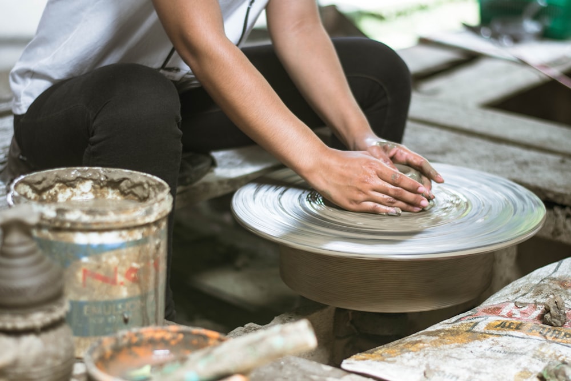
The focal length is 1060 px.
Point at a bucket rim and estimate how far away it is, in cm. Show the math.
Location: (102, 215)
Endpoints: (6, 197), (172, 201)
Size in the image = sqrt((172 - 6)^2 + (201 - 197)^2) = 166 px
True size: about 18.0 cm
Depth = focal length * true size / size in the image = 1060 * 18.0 / 166 = 114.9 cm
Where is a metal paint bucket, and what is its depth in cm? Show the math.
Location: (103, 244)
Endpoints: (74, 167), (134, 327)
Size in the image = sqrt((134 - 74)^2 + (327 - 167)^2) = 171 px
True size: about 18.7 cm
Depth = focal length * true size / size in the image = 1060 * 18.7 / 171 = 115.9 cm
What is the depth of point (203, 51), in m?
1.33
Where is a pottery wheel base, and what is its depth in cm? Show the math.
Location: (391, 241)
Endpoints: (238, 221), (542, 223)
Size in the image = sqrt((542 - 238)^2 + (223 - 221)^2) = 304 px
True size: about 42.6 cm
Depth = focal length * true size / size in the image = 1060 * 42.6 / 304 = 148.5 cm
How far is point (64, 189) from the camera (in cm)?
125.0
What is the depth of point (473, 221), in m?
1.49
